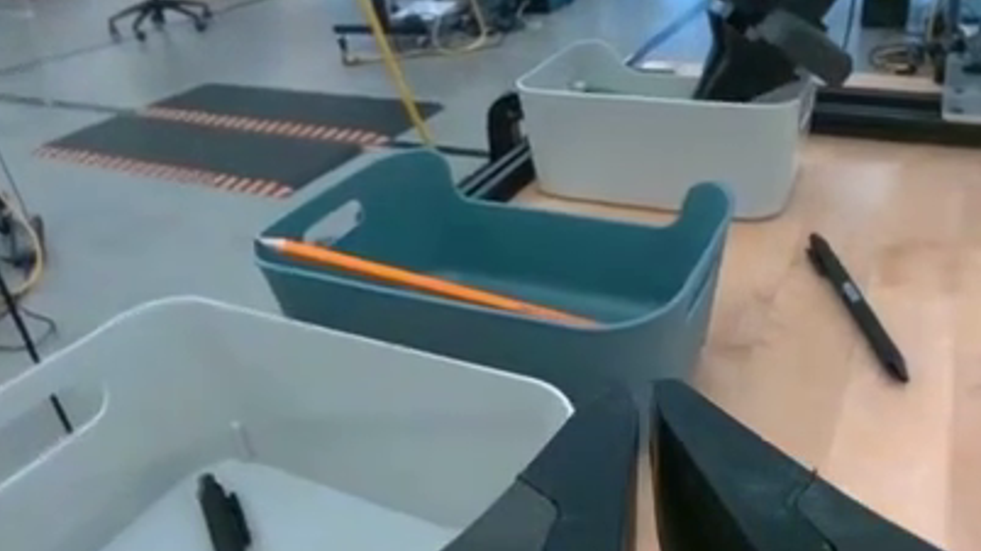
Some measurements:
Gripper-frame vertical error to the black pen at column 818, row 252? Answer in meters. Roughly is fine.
0.09 metres down
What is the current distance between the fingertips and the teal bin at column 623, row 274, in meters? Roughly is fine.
about 0.31 metres
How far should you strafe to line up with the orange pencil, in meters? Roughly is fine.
0.13 metres to the left
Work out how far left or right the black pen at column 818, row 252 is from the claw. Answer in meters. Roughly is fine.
0.13 metres to the right
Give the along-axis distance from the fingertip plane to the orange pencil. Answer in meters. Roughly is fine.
about 0.25 metres
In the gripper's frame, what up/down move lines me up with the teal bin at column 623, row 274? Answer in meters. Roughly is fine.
0.08 metres down
